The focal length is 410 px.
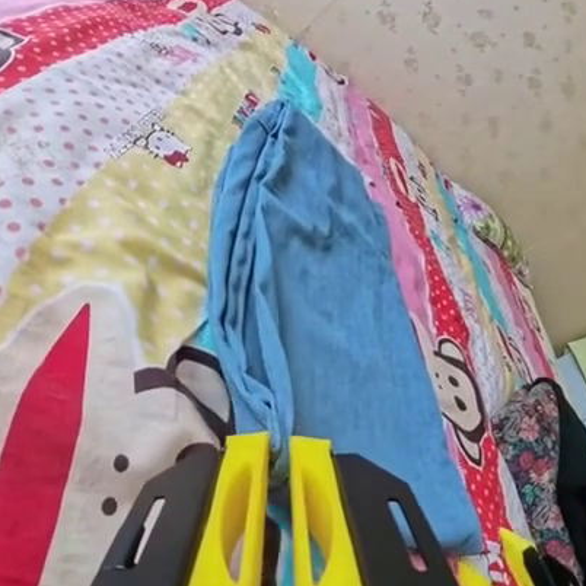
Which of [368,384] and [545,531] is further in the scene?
[545,531]

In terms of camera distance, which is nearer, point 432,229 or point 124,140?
point 124,140

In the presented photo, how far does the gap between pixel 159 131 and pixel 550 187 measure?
1829mm

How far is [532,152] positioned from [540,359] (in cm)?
93.3

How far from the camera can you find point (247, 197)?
1.407 ft

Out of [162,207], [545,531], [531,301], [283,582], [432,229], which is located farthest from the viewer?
[531,301]

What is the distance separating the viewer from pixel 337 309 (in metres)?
0.457

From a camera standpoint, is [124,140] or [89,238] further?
[124,140]

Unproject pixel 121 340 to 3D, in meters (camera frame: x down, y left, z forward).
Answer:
(0.024, 0.106, 0.244)

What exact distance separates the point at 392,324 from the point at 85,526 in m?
0.457

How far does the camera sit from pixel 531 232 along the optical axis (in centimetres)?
186.5

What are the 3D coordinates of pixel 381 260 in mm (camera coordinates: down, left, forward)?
(-53, -131, 629)

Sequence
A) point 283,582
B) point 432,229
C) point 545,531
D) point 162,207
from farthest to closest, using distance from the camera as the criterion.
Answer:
point 432,229
point 545,531
point 162,207
point 283,582

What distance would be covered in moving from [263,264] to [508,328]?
103.3 centimetres

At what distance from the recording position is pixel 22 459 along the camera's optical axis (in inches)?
6.34

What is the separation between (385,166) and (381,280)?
0.683 metres

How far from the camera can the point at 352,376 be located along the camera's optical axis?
0.390m

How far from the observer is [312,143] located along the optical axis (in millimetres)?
593

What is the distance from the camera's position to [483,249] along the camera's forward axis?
1.487m

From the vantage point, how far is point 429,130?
64.92 inches

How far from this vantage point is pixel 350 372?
39.1 cm

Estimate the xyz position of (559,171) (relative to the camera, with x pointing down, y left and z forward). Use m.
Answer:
(-0.630, -1.143, 1.654)

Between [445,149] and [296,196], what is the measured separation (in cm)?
143.0
